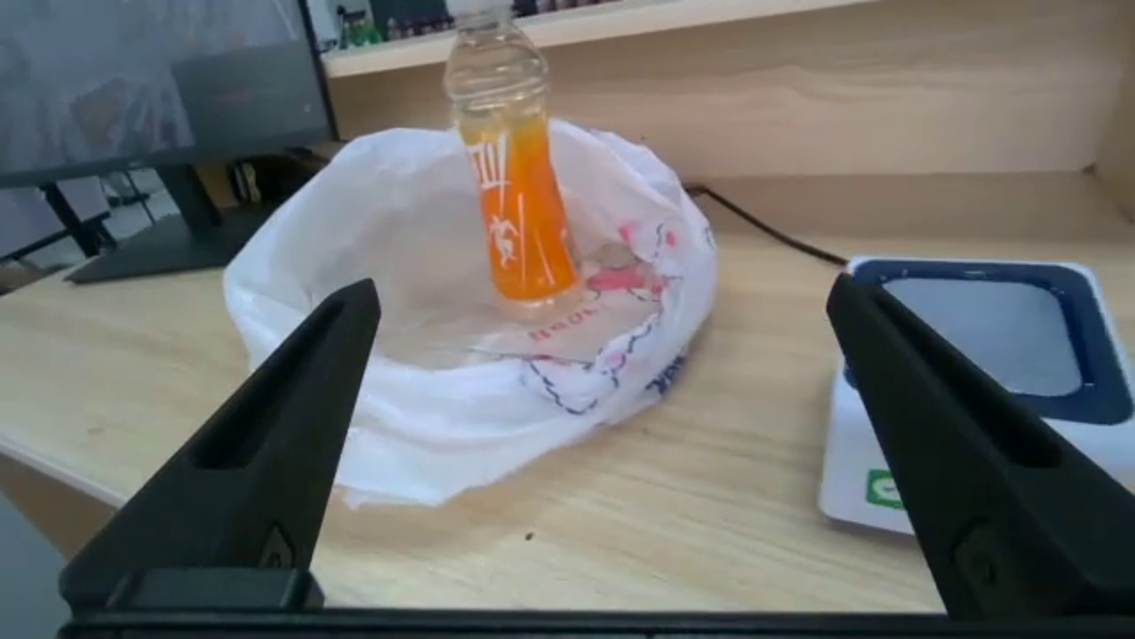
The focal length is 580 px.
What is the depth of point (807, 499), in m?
0.256
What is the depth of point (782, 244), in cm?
45.8
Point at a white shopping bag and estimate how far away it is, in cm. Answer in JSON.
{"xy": [408, 418], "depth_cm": 30.2}
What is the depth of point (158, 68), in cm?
62.5
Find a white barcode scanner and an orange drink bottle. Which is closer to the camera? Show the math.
White barcode scanner: pixel (1011, 334), depth ≈ 23.2 cm
Orange drink bottle: pixel (515, 196), depth ≈ 38.2 cm
Depths: 23.2 < 38.2
Closer: white barcode scanner
